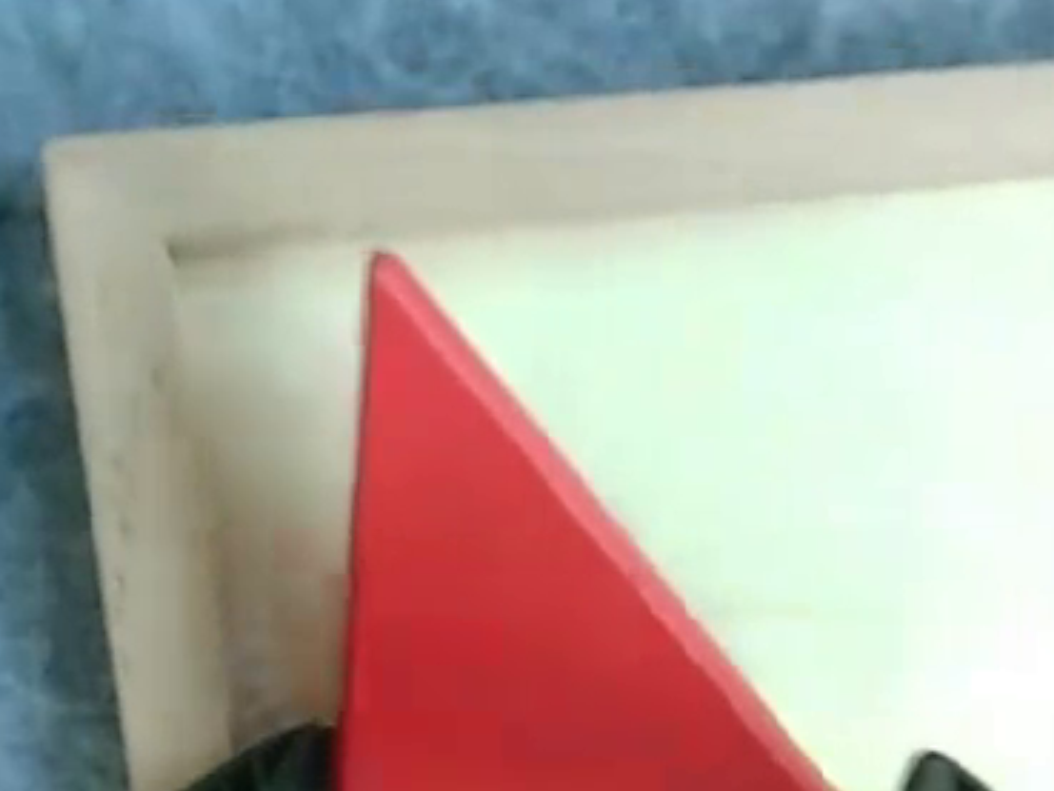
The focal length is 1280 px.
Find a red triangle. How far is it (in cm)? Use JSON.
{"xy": [527, 758], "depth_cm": 10.7}
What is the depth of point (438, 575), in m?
0.10
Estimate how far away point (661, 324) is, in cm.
12.3
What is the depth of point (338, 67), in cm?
11.8
